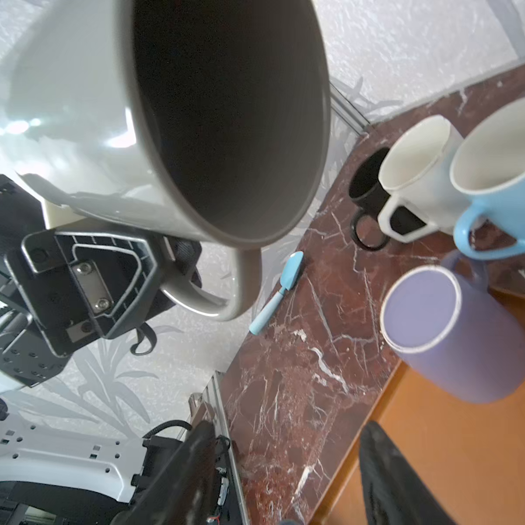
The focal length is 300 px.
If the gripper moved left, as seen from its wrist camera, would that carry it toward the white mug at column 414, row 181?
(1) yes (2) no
(2)
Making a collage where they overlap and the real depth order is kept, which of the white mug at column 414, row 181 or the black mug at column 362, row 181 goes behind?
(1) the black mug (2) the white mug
(1)
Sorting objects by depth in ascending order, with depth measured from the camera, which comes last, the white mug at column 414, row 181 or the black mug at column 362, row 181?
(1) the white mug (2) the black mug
(2)
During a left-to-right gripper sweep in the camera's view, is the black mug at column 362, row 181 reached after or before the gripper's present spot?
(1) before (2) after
(2)
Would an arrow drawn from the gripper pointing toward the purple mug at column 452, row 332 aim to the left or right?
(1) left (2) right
(2)
